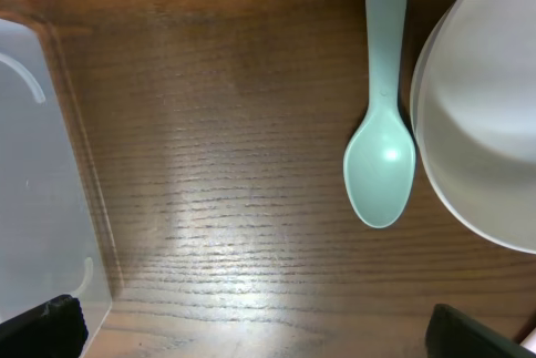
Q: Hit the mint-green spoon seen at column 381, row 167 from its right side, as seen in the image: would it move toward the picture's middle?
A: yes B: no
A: A
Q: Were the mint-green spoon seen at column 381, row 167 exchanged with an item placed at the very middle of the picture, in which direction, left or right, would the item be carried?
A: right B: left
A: A
